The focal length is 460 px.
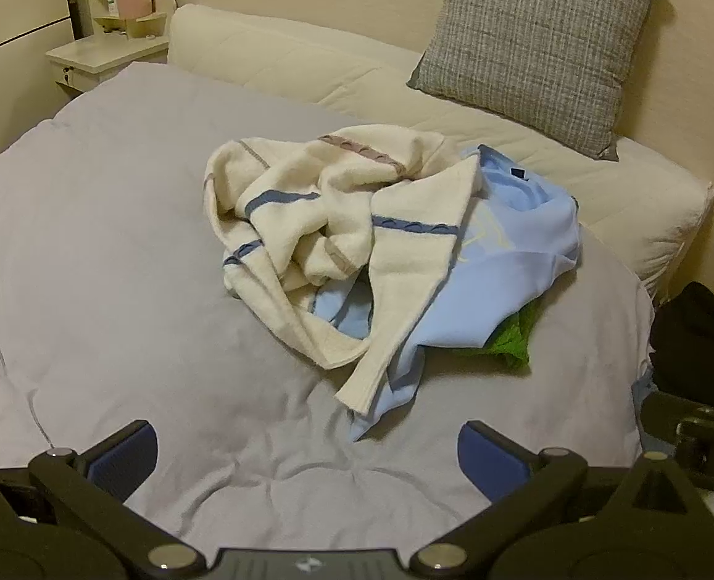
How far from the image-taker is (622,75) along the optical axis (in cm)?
66.7

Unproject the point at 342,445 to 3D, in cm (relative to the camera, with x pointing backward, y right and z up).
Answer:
(-54.7, -1.6, -19.4)

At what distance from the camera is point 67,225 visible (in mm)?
705

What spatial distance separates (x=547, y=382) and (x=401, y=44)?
32.75 inches

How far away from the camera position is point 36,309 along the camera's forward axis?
0.60 meters

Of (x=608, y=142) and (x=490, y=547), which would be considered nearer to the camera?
(x=490, y=547)

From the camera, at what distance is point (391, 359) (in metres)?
0.53

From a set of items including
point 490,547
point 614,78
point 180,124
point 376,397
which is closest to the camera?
point 490,547

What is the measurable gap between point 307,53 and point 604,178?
72.3cm

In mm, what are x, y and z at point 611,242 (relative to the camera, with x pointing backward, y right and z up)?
(-740, 468, 90)

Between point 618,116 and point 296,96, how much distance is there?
0.71 metres

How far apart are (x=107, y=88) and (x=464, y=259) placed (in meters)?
1.12

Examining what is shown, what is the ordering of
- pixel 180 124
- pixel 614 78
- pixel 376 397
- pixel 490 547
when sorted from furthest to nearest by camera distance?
pixel 180 124 > pixel 614 78 > pixel 376 397 > pixel 490 547

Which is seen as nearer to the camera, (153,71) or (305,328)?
(305,328)

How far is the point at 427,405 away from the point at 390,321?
0.385ft

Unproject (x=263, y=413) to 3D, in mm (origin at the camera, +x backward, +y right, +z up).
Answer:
(-559, -118, -157)

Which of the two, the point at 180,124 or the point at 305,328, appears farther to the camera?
the point at 180,124

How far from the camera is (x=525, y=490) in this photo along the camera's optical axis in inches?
3.11

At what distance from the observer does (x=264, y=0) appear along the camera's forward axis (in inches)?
44.38

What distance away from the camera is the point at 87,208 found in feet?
2.40

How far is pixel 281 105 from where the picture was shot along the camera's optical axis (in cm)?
96.8

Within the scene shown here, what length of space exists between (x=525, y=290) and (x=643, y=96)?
22.96 inches

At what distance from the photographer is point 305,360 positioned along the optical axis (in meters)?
0.61
